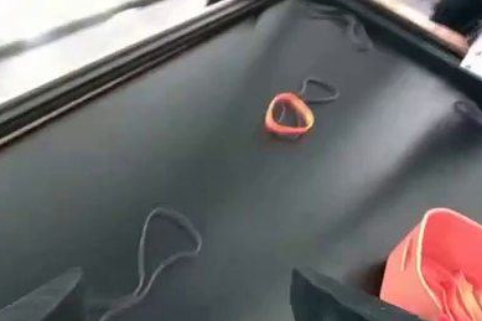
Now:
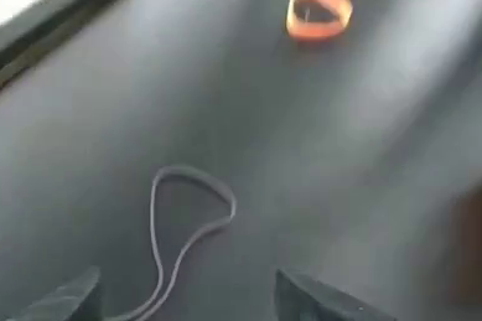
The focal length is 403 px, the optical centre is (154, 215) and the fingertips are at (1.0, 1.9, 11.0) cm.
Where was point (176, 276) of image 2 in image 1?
[152, 283]
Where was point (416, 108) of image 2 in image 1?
[350, 201]
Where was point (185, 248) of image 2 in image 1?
[161, 266]
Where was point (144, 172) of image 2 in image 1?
[138, 210]
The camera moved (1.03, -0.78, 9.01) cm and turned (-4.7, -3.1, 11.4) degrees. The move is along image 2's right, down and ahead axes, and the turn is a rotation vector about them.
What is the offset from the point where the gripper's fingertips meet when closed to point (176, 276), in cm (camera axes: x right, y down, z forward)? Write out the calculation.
Match in image 1: (152, 283)
Lens distortion: small
With the camera's turn undone = (152, 283) rotated by (4.7, 3.1, -11.4) degrees = (184, 247)
Parallax in y = 247 - 276 = -29 px
Pixels from centre = 247 - 215 = 32 px
Depth = (focal length * move down - pixels from centre * move ahead) / parallax = (403 * (-0.78) - 32 * 9.01) / (-29) = (-314.34 - 288.32) / (-29) = -602.66 / (-29) = 20.8 cm
Right of the camera = (x - centre x) * depth / focal length = (176 - 154) * 20.8 / 403 = 1.1 cm
Down from the camera = (y - centre y) * depth / focal length = (276 - 215) * 20.8 / 403 = 3.1 cm
Offset = (right, down, depth) - fingertips = (1.1, 3.1, 20.8) - (1.0, 1.9, 11.0) = (0.1, 1.2, 9.8) cm
Between the fingers? no
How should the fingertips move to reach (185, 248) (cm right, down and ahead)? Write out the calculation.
Match in image 1: (161, 266)
Lens distortion: small
With the camera's turn undone = (161, 266) rotated by (4.7, 3.1, -11.4) degrees = (189, 228)
Parallax in y = 228 - 248 = -20 px
Pixels from centre = 228 - 215 = 13 px
Depth = (focal length * move down - pixels from centre * move ahead) / parallax = (403 * (-0.78) - 13 * 9.01) / (-20) = (-314.34 - 117.13) / (-20) = -431.47 / (-20) = 21.6 cm
Right of the camera = (x - centre x) * depth / focal length = (185 - 154) * 21.6 / 403 = 1.7 cm
Down from the camera = (y - centre y) * depth / focal length = (248 - 215) * 21.6 / 403 = 1.8 cm
Offset = (right, down, depth) - fingertips = (1.7, 1.8, 21.6) - (1.0, 1.9, 11.0) = (0.7, -0.1, 10.6) cm
Between the fingers? no
